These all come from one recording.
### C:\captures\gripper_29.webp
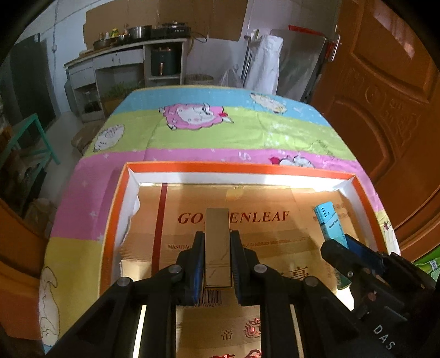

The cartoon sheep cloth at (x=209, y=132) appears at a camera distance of 24.6 cm.
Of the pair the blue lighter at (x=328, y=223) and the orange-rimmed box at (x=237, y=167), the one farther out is the orange-rimmed box.
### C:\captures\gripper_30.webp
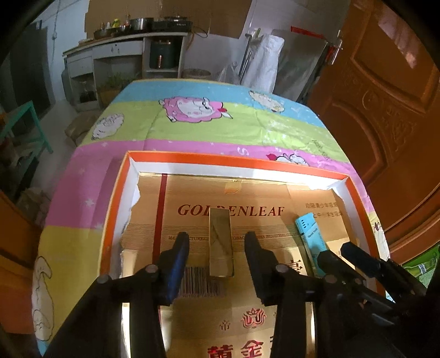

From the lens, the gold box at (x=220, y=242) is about 12.5 cm away.
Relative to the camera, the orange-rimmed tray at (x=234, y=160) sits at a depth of 16.9 cm.
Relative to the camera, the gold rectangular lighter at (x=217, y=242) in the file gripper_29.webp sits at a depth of 11.0 cm.
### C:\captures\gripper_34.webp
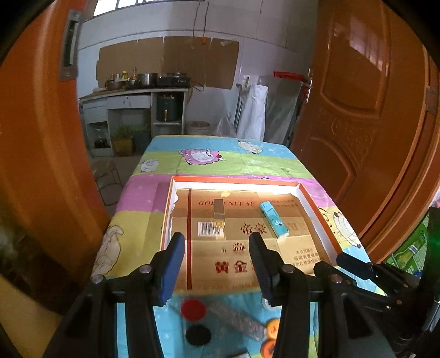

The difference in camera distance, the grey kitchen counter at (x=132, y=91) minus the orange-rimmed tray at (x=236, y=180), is 86.6 cm.
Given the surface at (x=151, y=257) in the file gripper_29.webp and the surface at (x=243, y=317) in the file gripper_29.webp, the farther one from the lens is the surface at (x=151, y=257) in the file gripper_29.webp.
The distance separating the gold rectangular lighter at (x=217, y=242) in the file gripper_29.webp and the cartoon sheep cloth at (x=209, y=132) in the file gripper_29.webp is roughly 18.5 cm.
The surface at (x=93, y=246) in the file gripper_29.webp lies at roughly 12.4 cm from the camera.
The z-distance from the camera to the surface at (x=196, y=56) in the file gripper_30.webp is 131.4 cm.
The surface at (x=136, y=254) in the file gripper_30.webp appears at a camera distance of 12.3 cm.
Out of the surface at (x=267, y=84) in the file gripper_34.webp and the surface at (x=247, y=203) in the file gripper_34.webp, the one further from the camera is the surface at (x=267, y=84) in the file gripper_34.webp.
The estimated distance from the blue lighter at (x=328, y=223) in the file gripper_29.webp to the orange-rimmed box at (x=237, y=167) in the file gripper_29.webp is 10.3 cm.
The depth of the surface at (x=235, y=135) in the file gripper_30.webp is 24.6 cm.
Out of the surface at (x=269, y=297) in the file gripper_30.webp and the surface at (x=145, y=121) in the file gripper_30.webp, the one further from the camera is the surface at (x=145, y=121) in the file gripper_30.webp.
